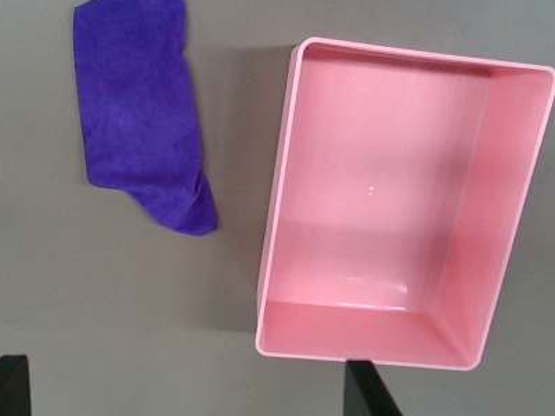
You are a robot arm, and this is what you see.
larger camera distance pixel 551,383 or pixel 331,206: pixel 551,383
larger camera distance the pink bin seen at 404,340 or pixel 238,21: the pink bin seen at 404,340
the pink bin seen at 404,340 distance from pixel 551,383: 26 cm
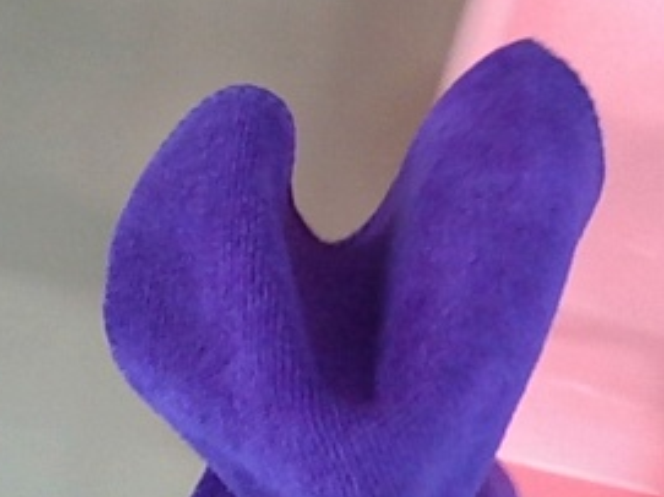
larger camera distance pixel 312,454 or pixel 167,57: pixel 167,57
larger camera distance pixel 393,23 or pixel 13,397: pixel 13,397
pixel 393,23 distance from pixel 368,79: 3 cm
